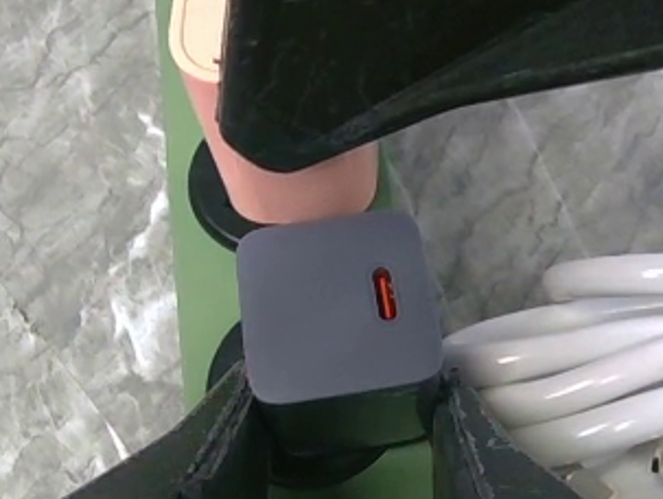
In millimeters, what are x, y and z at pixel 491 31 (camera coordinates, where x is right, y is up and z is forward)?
(19, 26, 101)

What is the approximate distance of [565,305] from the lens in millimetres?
157

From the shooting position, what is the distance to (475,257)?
0.20 metres

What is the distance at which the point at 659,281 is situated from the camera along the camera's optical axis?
0.508 feet

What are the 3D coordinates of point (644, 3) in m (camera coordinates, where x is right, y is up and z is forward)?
(0.034, 0.026, 0.091)

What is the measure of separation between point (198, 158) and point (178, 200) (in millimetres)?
10

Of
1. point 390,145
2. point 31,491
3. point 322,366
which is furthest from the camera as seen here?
point 390,145

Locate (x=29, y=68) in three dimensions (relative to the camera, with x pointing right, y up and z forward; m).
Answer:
(-0.079, 0.047, 0.234)

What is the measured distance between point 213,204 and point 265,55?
6.8 centimetres

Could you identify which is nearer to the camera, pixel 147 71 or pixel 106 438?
pixel 106 438

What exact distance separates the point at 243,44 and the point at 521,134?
12.2 cm

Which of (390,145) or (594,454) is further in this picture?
(390,145)

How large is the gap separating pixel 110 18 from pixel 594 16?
0.566 ft

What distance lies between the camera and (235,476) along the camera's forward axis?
0.10 m

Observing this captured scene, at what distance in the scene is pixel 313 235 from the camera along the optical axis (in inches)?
5.31

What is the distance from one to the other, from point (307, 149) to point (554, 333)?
0.06 metres

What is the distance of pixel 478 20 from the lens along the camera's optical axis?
10.0cm

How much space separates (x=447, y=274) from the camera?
0.642 ft

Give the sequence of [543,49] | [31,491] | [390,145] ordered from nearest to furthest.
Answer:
[543,49] → [31,491] → [390,145]

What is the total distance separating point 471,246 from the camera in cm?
19.8

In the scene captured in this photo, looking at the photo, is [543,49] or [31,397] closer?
[543,49]

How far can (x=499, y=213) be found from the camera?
20.1cm

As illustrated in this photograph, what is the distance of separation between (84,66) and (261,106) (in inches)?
5.44
